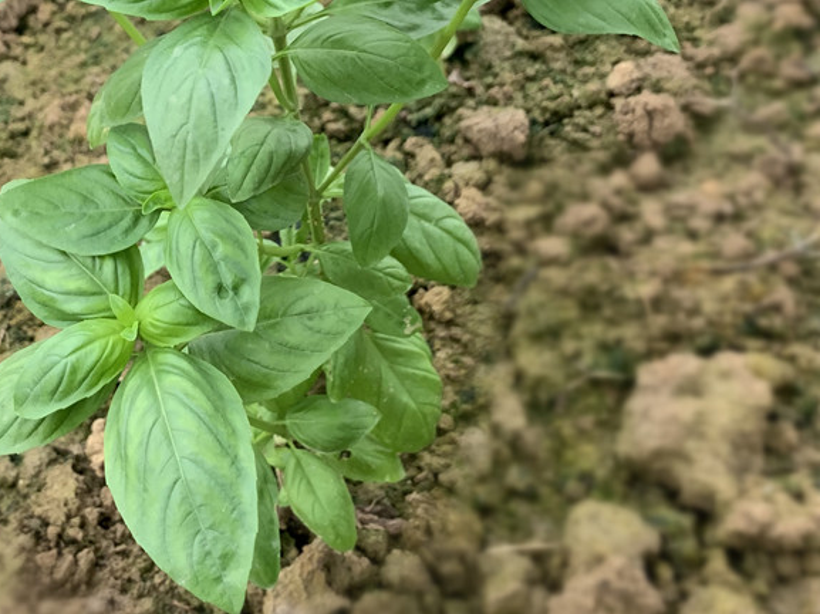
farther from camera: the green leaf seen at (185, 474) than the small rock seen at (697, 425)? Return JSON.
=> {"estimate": false}
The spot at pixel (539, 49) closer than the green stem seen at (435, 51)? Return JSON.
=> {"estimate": false}
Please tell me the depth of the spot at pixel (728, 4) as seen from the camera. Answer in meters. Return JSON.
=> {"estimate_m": 0.598}
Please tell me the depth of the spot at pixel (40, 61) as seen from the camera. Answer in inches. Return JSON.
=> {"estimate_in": 24.0}
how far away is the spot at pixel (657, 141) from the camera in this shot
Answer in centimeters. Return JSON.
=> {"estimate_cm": 57.1}
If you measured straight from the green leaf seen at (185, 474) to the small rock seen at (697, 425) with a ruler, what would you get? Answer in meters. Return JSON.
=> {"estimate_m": 0.241}
